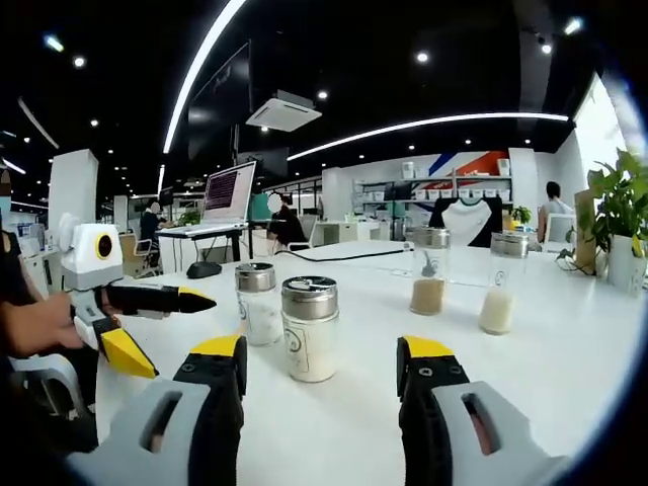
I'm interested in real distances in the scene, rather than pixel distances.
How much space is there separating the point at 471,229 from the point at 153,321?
1229 mm

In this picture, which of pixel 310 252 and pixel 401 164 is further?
pixel 401 164

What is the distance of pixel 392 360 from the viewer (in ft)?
0.59

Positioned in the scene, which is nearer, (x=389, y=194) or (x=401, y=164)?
(x=389, y=194)

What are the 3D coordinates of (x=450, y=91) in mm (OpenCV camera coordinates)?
(2028, -2399, 2297)

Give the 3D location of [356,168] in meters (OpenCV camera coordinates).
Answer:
(0.931, -1.993, 5.466)

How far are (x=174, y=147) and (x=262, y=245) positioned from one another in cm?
397.4

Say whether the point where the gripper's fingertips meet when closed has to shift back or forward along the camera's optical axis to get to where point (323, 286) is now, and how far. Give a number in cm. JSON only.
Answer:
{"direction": "forward", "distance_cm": 2.8}

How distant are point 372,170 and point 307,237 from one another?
142.36 inches

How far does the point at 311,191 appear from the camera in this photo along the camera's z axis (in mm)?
5782

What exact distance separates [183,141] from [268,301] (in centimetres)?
507.7

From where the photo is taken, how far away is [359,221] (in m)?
3.85

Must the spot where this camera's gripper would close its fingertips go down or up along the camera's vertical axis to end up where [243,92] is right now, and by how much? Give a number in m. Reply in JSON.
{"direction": "up", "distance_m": 0.558}

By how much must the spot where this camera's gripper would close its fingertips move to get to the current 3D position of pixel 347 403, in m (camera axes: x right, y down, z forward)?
(0.008, 0.068, 0.002)

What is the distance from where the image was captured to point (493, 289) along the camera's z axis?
18.8 cm

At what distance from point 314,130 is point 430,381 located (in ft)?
15.62

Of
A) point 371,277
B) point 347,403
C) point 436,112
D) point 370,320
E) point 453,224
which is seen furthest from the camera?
point 436,112

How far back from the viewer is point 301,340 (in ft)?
0.48

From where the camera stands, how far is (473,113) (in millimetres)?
2324

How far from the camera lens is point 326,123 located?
3.85 metres

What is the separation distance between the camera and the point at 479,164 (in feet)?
12.07

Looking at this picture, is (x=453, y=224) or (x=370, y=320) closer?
(x=370, y=320)

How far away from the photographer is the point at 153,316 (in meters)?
0.18

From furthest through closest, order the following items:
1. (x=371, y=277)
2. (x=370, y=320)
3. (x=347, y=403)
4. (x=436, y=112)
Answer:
1. (x=436, y=112)
2. (x=371, y=277)
3. (x=370, y=320)
4. (x=347, y=403)

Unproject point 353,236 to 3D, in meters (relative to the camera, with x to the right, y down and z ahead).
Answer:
(0.523, -0.105, 3.523)

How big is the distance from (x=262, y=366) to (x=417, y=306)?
218 millimetres

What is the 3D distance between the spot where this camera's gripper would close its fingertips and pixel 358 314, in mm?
177
